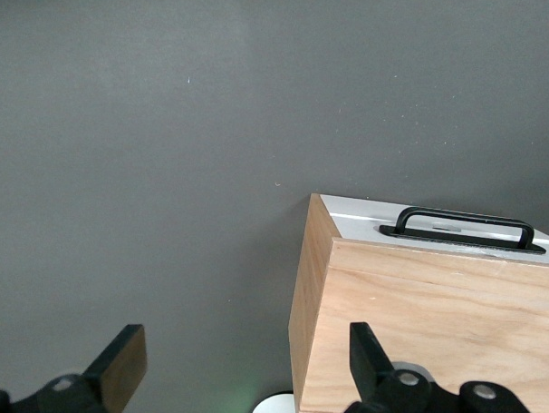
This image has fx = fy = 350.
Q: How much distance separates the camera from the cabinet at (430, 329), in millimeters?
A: It's roughly 396 mm from the lens.
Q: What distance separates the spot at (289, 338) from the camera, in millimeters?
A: It's roughly 614 mm from the lens.
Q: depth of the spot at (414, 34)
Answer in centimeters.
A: I'd say 51.1 cm.
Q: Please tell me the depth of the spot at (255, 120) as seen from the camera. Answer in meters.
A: 0.540 m or so.
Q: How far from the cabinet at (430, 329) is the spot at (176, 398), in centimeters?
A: Best guess: 52.8 cm.
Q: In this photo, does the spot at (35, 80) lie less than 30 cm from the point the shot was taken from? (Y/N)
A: N.
